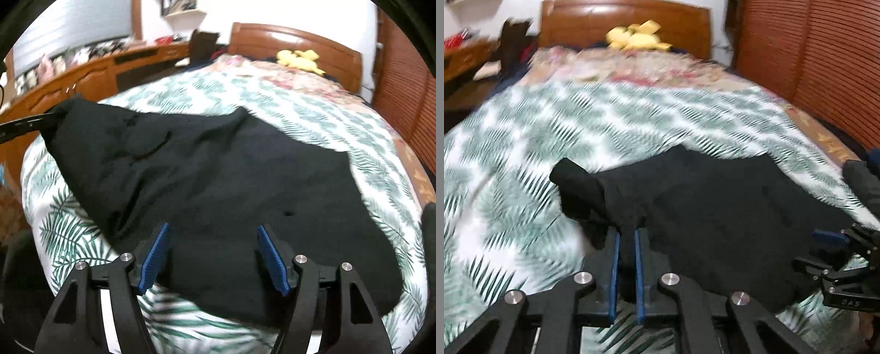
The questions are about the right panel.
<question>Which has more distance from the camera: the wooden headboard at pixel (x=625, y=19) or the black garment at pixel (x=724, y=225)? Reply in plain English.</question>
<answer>The wooden headboard.</answer>
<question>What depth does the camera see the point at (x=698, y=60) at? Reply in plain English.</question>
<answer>Looks like 1676 mm.</answer>
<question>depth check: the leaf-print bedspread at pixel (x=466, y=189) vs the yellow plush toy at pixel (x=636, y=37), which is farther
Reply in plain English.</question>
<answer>It's the yellow plush toy.</answer>
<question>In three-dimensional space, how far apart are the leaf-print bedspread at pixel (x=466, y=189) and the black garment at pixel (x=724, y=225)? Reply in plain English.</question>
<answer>Best guess: 426 mm.</answer>
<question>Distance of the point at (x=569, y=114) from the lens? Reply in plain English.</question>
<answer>It's about 575 mm away.</answer>
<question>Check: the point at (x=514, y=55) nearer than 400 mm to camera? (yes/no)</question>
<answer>no</answer>
